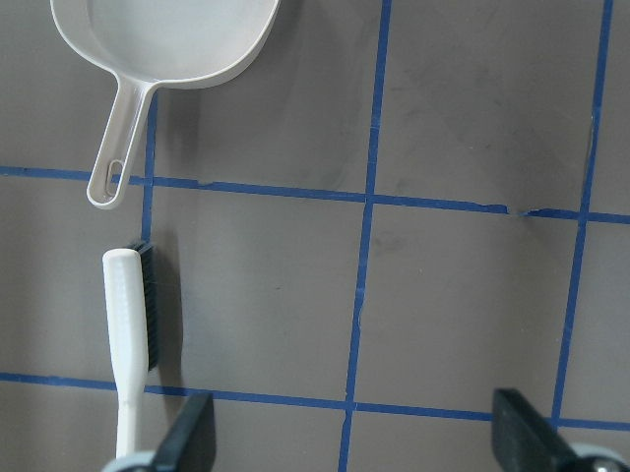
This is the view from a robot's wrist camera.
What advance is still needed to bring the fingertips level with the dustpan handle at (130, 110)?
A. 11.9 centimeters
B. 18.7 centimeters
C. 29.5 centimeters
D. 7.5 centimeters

C. 29.5 centimeters

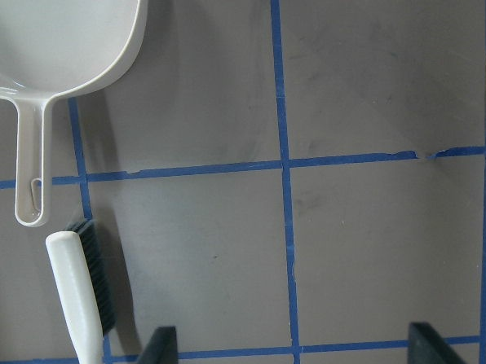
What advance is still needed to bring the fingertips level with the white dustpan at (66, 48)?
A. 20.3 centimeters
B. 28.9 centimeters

B. 28.9 centimeters

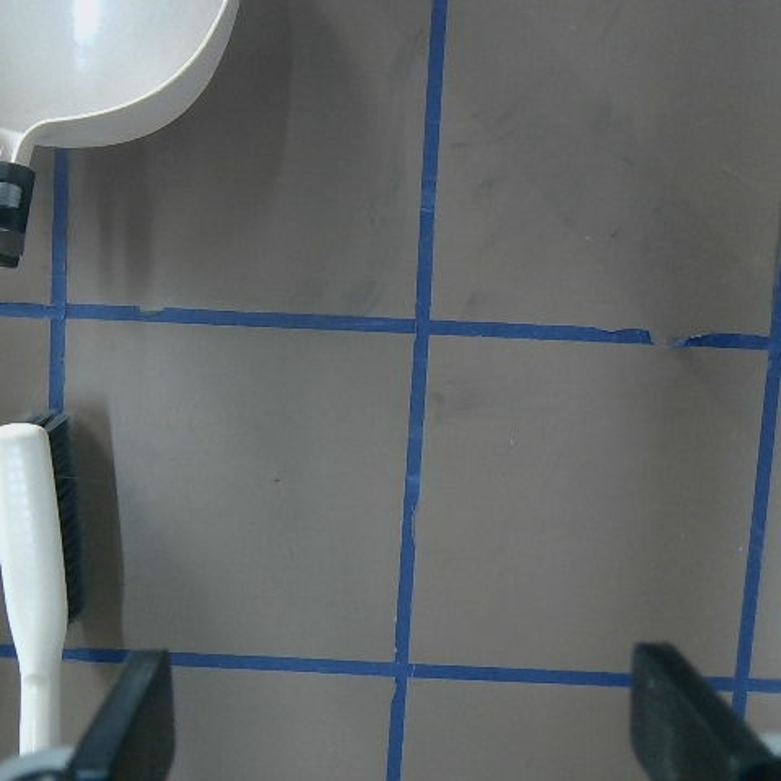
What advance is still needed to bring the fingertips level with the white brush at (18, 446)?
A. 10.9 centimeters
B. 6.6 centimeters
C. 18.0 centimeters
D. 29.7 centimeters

D. 29.7 centimeters

